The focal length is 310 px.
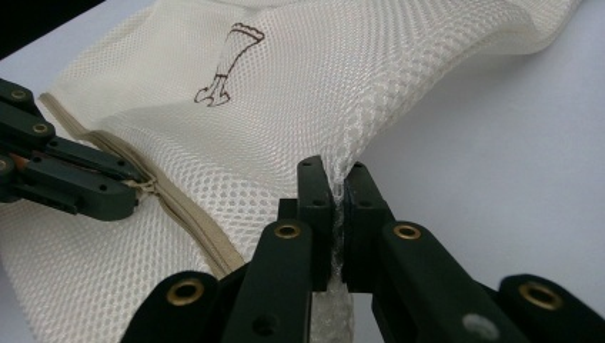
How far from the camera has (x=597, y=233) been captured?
0.459 ft

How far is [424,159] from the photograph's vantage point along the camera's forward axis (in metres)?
0.182

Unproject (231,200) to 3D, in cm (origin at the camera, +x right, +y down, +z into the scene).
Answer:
(-3.1, 1.3, 13.9)

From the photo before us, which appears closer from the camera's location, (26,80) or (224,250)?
(224,250)

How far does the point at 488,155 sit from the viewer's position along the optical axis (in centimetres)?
17.5

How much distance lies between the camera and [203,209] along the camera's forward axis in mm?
145

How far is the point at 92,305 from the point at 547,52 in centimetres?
31.1

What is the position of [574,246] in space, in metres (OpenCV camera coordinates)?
(0.123, 0.034, 0.139)

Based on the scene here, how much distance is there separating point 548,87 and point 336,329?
20.4 centimetres

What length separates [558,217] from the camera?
14.7 centimetres

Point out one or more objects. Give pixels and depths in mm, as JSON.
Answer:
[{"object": "brown line drawing", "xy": [229, 65], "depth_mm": 252}]

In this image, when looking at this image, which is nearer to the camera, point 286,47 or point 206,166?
point 206,166

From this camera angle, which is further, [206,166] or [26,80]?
[26,80]

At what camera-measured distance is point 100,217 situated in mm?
165

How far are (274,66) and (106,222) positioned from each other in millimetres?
151

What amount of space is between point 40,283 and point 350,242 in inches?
7.08

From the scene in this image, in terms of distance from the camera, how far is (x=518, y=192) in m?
0.159

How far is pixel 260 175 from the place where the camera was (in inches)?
7.38
